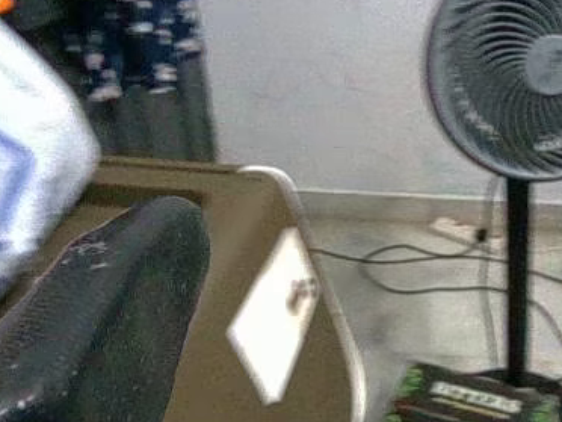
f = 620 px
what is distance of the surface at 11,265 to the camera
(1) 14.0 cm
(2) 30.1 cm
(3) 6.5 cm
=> 2
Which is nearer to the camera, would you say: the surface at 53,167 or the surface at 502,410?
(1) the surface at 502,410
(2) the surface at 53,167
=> 2
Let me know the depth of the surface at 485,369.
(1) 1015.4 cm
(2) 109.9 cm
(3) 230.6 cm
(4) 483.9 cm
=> 2
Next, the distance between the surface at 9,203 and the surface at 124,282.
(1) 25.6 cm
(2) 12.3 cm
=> 1
